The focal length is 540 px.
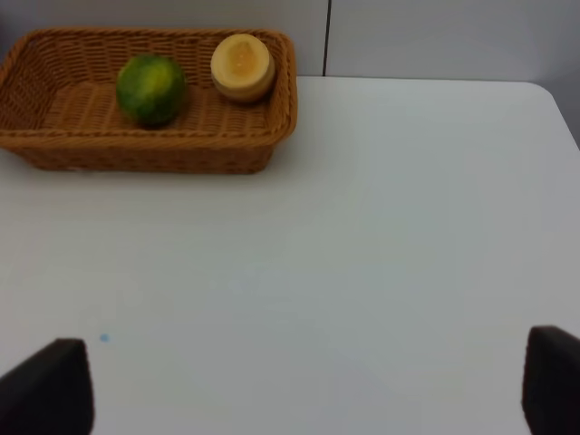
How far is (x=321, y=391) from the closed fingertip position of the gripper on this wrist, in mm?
281

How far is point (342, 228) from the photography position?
489 mm

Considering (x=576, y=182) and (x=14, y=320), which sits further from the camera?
(x=576, y=182)

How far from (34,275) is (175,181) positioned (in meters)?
0.150

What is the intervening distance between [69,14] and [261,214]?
1.080ft

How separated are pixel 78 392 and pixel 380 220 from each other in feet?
1.332

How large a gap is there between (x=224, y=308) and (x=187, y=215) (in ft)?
0.357

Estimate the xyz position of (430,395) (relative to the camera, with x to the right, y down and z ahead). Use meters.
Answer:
(0.099, 0.122, 0.385)

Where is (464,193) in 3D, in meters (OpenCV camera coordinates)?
(0.168, -0.026, 0.521)

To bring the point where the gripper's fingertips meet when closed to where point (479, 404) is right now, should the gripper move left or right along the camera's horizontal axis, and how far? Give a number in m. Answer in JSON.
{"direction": "right", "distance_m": 0.128}

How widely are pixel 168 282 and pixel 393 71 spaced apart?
1.226ft

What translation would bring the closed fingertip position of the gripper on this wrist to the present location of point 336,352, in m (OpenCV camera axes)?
(0.032, 0.067, 0.286)

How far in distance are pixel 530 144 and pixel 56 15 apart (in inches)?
20.89

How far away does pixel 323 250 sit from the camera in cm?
47.2

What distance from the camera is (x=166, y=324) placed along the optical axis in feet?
1.381

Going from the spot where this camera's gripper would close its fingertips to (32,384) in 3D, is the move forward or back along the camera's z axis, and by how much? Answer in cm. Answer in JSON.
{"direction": "back", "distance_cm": 2.4}

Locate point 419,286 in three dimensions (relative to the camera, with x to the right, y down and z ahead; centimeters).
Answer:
(10.7, 5.4, 44.7)

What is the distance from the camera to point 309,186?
1.728 feet

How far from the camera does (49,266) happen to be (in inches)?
18.03

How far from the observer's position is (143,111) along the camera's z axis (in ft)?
1.769

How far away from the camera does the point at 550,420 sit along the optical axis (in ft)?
0.355

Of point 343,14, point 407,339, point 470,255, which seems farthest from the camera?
point 343,14

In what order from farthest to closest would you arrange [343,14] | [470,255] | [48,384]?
[343,14]
[470,255]
[48,384]

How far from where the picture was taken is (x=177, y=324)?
16.57 inches

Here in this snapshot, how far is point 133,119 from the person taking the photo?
54.8 cm

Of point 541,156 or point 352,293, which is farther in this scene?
point 541,156

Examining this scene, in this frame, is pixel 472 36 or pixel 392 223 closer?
pixel 392 223
